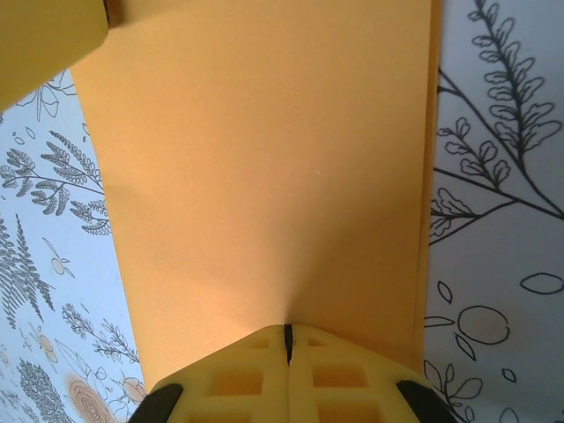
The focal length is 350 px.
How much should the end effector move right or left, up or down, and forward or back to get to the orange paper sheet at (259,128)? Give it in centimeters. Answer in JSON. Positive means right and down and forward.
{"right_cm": -0.7, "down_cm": -5.6, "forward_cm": 0.8}

